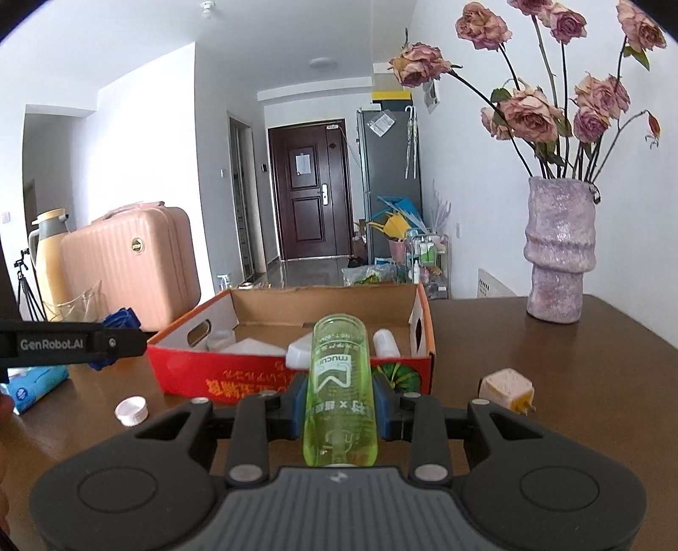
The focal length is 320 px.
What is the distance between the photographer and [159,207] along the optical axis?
0.491m

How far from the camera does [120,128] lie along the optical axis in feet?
7.290

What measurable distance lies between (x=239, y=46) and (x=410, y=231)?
258.3cm

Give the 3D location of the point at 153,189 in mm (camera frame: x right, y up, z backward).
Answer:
(-1757, 1094, -2439)

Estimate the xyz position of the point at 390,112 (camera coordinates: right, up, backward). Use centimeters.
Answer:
(46.2, 180.5, -252.6)

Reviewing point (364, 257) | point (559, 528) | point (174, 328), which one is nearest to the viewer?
point (559, 528)

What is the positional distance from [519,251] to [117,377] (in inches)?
46.94

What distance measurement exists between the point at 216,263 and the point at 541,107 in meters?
2.976

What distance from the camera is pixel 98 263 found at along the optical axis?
18.48 inches

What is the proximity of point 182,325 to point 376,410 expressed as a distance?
36.7cm

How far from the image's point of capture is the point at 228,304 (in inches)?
20.32

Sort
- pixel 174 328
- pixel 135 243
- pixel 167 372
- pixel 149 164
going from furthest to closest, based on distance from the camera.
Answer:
pixel 149 164, pixel 135 243, pixel 174 328, pixel 167 372

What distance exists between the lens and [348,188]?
4444 mm

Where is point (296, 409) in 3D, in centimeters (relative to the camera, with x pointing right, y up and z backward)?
(-1.4, -3.3, -9.7)

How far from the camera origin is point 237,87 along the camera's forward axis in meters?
3.031

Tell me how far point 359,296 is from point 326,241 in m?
4.362

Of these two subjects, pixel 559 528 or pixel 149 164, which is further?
pixel 149 164

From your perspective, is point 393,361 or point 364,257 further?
point 364,257

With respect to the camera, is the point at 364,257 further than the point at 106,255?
Yes

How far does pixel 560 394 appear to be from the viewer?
279 millimetres

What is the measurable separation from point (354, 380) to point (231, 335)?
36.5 centimetres

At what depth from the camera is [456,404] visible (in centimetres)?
29.9

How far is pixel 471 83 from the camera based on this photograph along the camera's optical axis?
3.583ft
